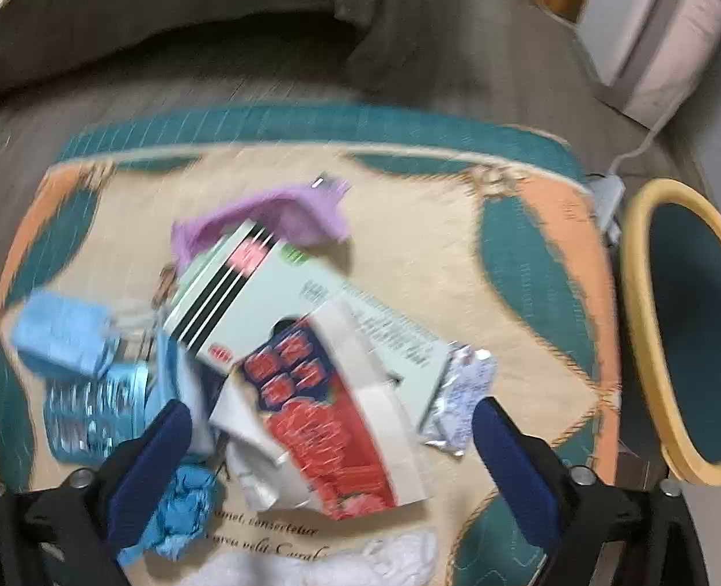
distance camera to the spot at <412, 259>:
21.4 centimeters
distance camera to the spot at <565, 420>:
17.0 centimeters
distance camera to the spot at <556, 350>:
18.7 centimeters
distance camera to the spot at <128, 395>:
17.0 centimeters
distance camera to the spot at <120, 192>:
23.2 centimeters
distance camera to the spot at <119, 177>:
23.6 centimeters
